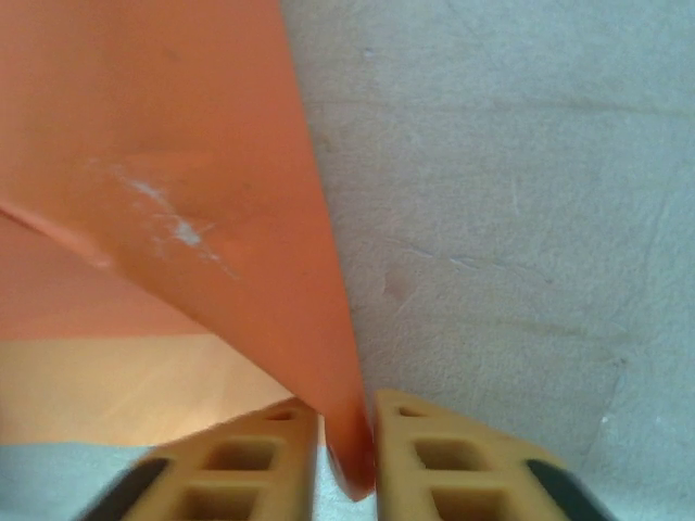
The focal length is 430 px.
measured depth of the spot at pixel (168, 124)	10 cm
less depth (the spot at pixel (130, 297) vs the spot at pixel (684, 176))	The spot at pixel (684, 176)
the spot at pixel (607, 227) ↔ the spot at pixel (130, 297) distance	11 cm
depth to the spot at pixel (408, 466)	6 cm
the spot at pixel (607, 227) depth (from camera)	8 cm
